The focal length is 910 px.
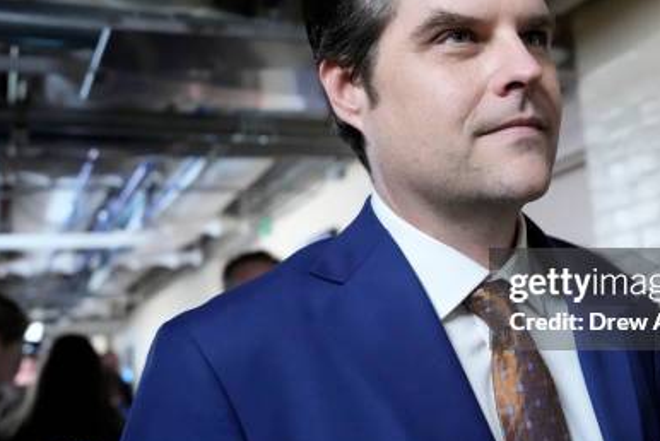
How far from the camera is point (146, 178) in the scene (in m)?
5.40

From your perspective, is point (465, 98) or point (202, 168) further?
point (202, 168)

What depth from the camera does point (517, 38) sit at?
899mm

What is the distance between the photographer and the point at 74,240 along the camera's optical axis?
5.86 metres

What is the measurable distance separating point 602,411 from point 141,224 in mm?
5514

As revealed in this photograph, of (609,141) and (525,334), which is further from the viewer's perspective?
(609,141)

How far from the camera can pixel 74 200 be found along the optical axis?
229 inches

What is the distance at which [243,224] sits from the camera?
21.4ft

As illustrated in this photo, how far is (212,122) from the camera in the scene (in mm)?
3938

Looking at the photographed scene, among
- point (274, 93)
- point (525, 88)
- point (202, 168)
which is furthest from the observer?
point (202, 168)

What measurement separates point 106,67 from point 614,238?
1659mm

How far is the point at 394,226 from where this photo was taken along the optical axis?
0.99 m

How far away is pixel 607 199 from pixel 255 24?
1203 millimetres

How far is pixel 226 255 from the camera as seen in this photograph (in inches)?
288

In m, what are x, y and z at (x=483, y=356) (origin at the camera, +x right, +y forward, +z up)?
(0.16, 0.93, -0.14)

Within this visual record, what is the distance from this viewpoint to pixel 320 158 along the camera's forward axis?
4.72 m

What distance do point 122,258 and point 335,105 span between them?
6461mm

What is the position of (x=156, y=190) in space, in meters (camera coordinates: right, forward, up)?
(-1.07, 5.72, 0.19)

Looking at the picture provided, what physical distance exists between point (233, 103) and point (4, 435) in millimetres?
1397

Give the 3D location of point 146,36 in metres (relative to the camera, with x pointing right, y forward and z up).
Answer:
(-0.53, 2.66, 0.53)

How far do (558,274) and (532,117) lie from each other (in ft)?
0.78

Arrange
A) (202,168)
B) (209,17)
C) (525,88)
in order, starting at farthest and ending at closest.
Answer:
1. (202,168)
2. (209,17)
3. (525,88)

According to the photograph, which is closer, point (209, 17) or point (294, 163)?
point (209, 17)
